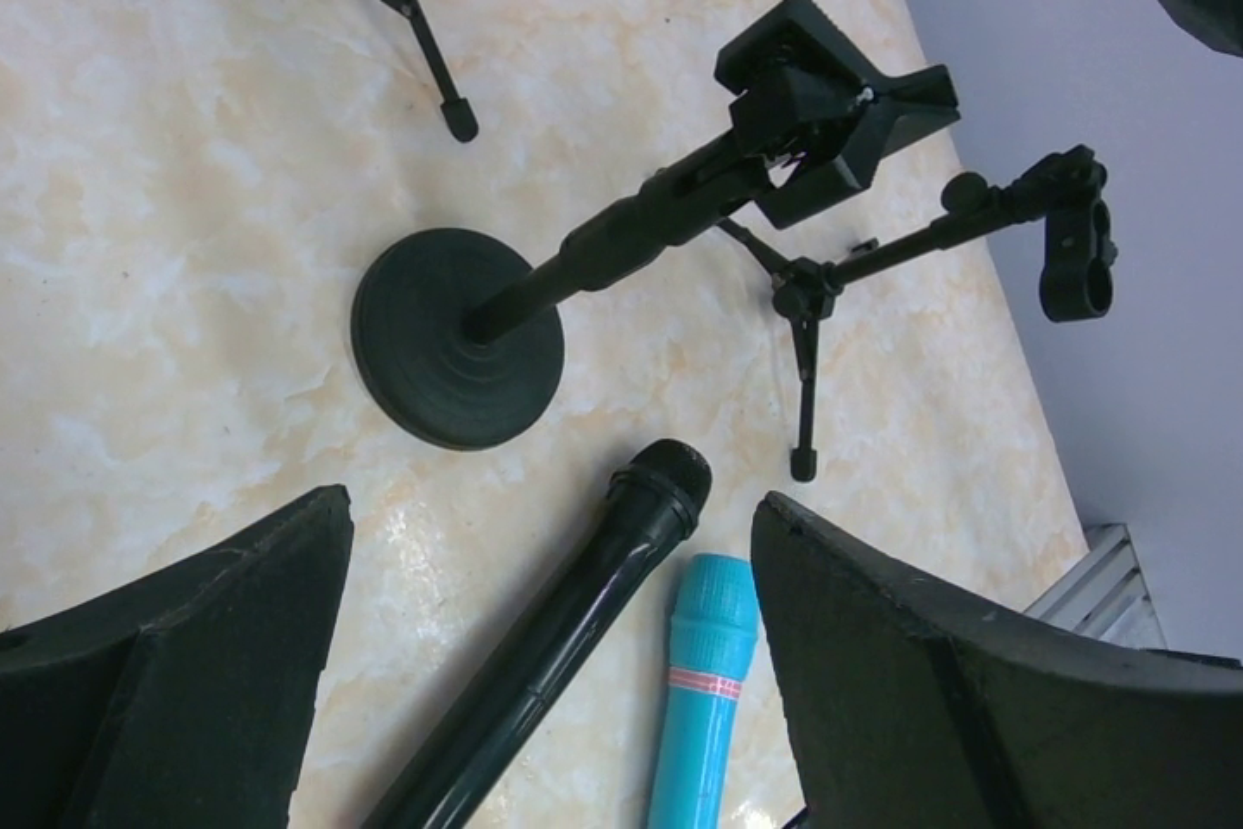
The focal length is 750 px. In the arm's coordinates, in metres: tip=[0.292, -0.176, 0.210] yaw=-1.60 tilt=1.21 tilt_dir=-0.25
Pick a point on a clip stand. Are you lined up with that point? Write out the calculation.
Clip stand: pixel (1052, 194)
Where the gripper would land if lowered straight down: (301, 571)
Error right in the picture ≈ 0.288 m
Error up in the picture ≈ 0.176 m
Picture right, in the arm's axes = (cos(yaw), sin(yaw)) = (cos(-1.60), sin(-1.60)) = (-0.029, -1.000)
Picture up, in the arm's axes = (-sin(yaw), cos(yaw)) = (1.000, -0.029)
Move = error right × picture right + error up × picture up = 0.288 × (-0.029, -1.000) + 0.176 × (1.000, -0.029) = (0.168, -0.293) m
Target = tip + move = (0.292, -0.176) + (0.168, -0.293) = (0.460, -0.469) m
Distance to move = √(0.168² + (-0.293)²) = 0.338 m
Lined up (within 0.02 m)? 0.338 ≥ 0.02, so no
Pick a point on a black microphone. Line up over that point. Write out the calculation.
Black microphone: pixel (447, 778)
Where the gripper would land if lowered straight down: (301, 571)
Error right in the picture ≈ 0.060 m
Error up in the picture ≈ -0.080 m
Picture right, in the arm's axes = (cos(yaw), sin(yaw)) = (cos(-1.60), sin(-1.60)) = (-0.029, -1.000)
Picture up, in the arm's axes = (-sin(yaw), cos(yaw)) = (1.000, -0.029)
Move = error right × picture right + error up × picture up = 0.060 × (-0.029, -1.000) + (-0.080) × (1.000, -0.029) = (-0.082, -0.058) m
Target = tip + move = (0.292, -0.176) + (-0.082, -0.058) = (0.210, -0.234) m
Distance to move = √((-0.082)² + (-0.058)²) = 0.100 m
Lined up to begin with (within 0.02 m)? 0.100 ≥ 0.02, so no
